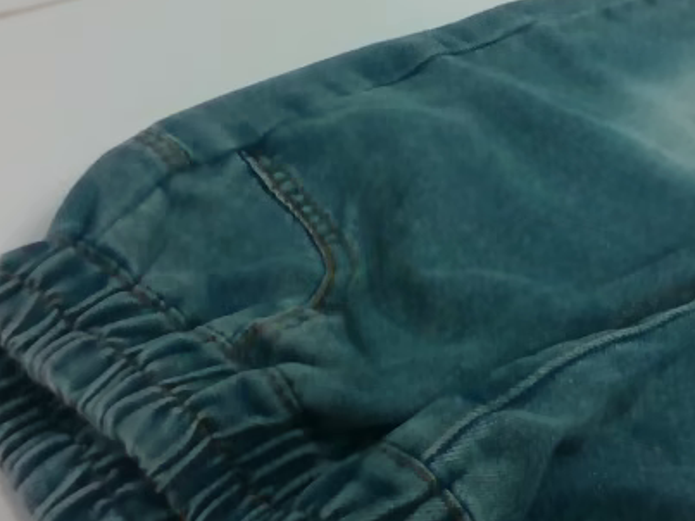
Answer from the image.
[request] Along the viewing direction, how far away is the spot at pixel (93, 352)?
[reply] 26.6 centimeters
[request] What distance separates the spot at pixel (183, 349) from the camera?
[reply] 27.2 centimeters
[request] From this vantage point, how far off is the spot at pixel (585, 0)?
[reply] 48.4 centimeters
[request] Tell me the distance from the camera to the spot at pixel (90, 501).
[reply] 24.4 centimeters
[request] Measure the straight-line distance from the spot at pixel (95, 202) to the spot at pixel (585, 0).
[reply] 26.8 centimeters
